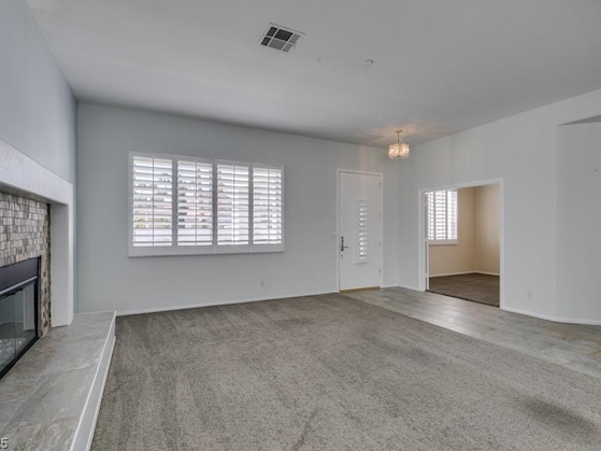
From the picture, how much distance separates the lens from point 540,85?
3831mm

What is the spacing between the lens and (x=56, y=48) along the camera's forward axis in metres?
2.91

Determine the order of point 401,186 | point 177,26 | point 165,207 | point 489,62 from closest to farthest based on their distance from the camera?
point 177,26 < point 489,62 < point 165,207 < point 401,186

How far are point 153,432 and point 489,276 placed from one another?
8.72 m

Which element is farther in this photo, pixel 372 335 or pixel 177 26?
pixel 372 335

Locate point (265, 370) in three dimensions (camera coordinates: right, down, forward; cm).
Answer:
(-33, 132, 278)

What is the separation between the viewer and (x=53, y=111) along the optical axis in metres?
3.00

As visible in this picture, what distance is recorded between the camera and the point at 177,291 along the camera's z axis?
187 inches

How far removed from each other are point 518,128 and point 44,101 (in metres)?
6.06

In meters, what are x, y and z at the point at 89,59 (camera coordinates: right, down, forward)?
(-2.19, -1.71, 3.12)

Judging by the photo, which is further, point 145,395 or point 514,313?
point 514,313

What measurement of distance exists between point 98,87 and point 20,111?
186 centimetres

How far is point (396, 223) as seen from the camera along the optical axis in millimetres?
6930

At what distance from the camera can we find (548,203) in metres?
4.49

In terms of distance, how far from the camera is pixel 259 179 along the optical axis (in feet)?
17.6

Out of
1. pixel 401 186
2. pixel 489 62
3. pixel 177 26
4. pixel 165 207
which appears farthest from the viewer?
pixel 401 186

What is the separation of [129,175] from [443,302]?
5.49 meters

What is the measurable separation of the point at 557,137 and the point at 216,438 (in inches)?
214

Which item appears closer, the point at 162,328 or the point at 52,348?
the point at 52,348

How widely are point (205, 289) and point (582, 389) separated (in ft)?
14.9

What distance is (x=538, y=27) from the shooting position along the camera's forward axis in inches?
107

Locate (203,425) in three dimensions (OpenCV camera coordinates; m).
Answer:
(-0.64, 1.32, 1.99)

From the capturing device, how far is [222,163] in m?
5.07
